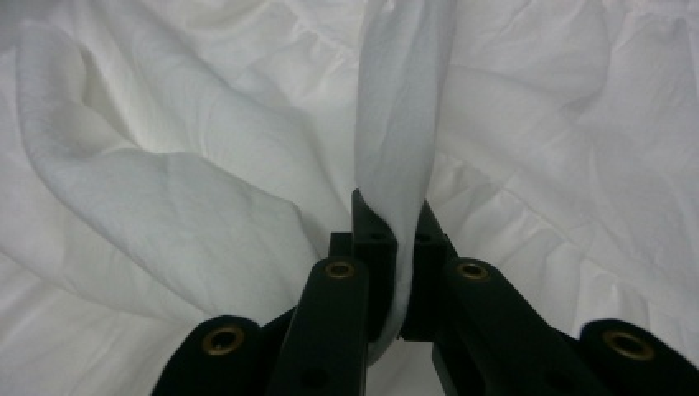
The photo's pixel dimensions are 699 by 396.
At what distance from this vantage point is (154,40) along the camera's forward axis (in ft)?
0.770

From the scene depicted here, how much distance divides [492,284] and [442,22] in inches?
4.93

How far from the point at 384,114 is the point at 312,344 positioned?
106 mm

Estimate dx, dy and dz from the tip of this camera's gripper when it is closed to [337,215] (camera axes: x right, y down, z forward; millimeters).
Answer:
(-15, 3, 85)

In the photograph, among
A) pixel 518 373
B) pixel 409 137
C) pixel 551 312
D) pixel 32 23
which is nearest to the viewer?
pixel 518 373

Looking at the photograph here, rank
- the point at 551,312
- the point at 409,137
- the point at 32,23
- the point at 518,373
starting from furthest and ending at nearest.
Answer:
1. the point at 32,23
2. the point at 551,312
3. the point at 409,137
4. the point at 518,373

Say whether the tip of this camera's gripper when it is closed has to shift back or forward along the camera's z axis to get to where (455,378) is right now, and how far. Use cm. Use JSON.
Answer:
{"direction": "back", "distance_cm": 4.2}

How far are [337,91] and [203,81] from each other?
0.284 ft

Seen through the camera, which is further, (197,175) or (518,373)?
(197,175)

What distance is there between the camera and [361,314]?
6.2 cm

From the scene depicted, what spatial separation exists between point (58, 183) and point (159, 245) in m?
0.071

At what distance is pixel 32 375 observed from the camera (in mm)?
162

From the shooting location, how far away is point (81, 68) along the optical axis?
23.5 cm

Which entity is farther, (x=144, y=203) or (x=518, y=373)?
(x=144, y=203)

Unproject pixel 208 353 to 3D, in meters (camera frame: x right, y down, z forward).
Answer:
(-0.021, 0.024, 0.054)

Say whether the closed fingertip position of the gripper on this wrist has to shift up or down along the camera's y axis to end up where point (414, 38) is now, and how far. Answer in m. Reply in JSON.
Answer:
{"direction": "up", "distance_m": 0.075}

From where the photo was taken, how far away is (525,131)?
23.3cm

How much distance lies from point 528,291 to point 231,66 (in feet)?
0.761

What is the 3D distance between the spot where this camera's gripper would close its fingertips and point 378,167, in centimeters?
2.1

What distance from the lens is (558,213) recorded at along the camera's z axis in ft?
0.665

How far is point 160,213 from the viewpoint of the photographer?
19.1 cm

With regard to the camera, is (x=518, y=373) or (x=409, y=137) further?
(x=409, y=137)

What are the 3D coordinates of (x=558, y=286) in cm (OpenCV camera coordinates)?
(10.6, 4.5, 18.1)

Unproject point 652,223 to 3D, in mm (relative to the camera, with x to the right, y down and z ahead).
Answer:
(170, 15, 200)

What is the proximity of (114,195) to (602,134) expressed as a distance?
0.978 ft

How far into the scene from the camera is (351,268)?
7.4cm

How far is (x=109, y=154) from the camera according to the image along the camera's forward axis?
0.210m
